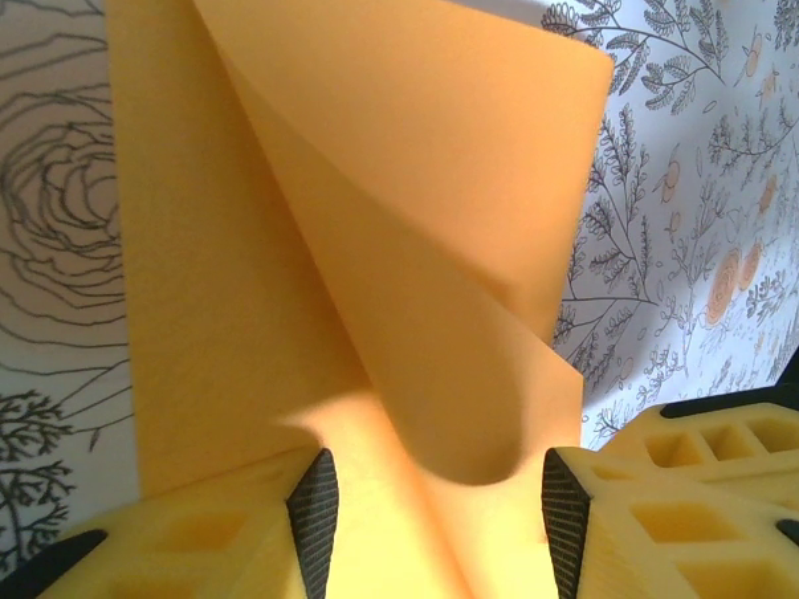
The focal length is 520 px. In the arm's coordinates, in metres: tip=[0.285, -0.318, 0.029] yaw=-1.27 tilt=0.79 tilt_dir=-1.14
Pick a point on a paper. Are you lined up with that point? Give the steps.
Paper: at (399, 228)
Spot straight below the gripper: (400, 445)
Gap right in the image ~ 0.003 m
Gap up in the image ~ 0.043 m
Image right, in the arm's axes = (cos(yaw), sin(yaw)) = (cos(-1.27), sin(-1.27)) = (0.296, -0.955)
Image up, in the arm's axes = (-sin(yaw), cos(yaw)) = (0.955, 0.296)
Move = gap right * image right + gap up * image up = 0.003 * (0.296, -0.955) + 0.043 * (0.955, 0.296) = (0.042, 0.010) m
New position = tip + move = (0.285, -0.318) + (0.042, 0.010) = (0.327, -0.308) m
Distance to move = sqrt(0.042**2 + 0.010**2) = 0.043 m
Lined up (within 0.02 m)? 0.043 >= 0.02, so no
